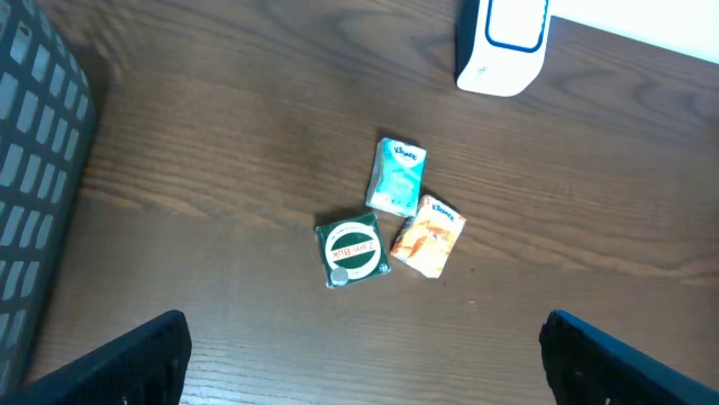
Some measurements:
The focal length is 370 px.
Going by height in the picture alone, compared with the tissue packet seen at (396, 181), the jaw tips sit lower.
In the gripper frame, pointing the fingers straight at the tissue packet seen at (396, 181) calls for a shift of 3.4 cm right and 7.3 cm down.
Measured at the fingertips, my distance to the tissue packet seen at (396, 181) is 28.8 cm.
